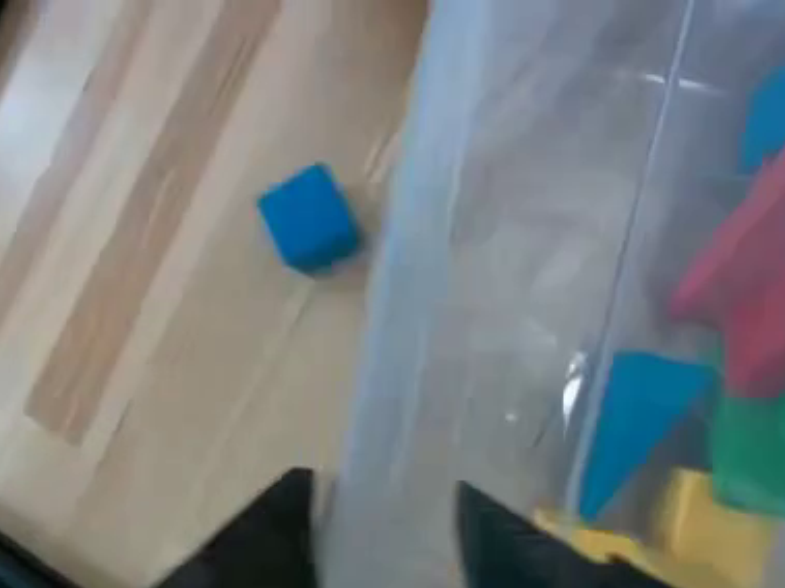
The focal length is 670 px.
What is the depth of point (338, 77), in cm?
26.7
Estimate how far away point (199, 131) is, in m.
0.281
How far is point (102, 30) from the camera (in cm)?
28.9
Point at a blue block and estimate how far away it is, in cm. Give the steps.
Pixel: (303, 206)
Opposite edges: (288, 180), (331, 265)
Apparent size = sqrt((331 - 288)**2 + (265 - 180)**2) = 95 px
Physical size ~ 3.7 cm
Distance = focal length * physical size / apparent size = 670 * 3.7 / 95 = 26.1 cm
